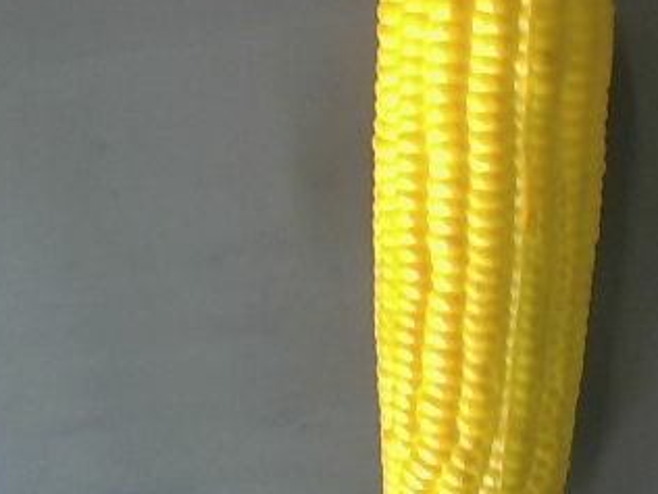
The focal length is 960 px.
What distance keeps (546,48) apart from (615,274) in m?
0.076

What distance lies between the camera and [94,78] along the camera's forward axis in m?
0.239

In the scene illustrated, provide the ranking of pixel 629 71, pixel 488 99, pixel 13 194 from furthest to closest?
1. pixel 13 194
2. pixel 629 71
3. pixel 488 99

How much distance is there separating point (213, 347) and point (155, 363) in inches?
0.61

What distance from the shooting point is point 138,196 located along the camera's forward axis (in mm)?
245

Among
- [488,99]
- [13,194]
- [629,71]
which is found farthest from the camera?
[13,194]

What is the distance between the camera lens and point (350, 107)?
0.771 feet

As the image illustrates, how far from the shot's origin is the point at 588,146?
7.66 inches

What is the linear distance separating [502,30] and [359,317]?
3.59 inches

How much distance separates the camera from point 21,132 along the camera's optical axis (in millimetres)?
244

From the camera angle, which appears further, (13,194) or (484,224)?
(13,194)

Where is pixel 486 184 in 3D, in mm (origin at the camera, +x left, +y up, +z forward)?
(-31, 12, 191)

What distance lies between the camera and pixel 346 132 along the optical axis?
0.777 feet

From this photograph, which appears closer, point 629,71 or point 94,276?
point 629,71

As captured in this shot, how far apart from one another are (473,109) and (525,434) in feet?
0.233

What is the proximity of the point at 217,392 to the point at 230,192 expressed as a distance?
0.172ft

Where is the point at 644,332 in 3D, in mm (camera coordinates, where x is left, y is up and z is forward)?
(-80, -22, 241)

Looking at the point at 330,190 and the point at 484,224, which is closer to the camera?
the point at 484,224

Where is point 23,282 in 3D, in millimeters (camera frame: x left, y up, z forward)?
(75, -8, 253)

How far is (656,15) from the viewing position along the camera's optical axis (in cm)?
22.2

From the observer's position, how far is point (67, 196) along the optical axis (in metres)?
0.247

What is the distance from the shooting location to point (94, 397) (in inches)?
10.19

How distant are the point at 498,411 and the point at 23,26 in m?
0.144
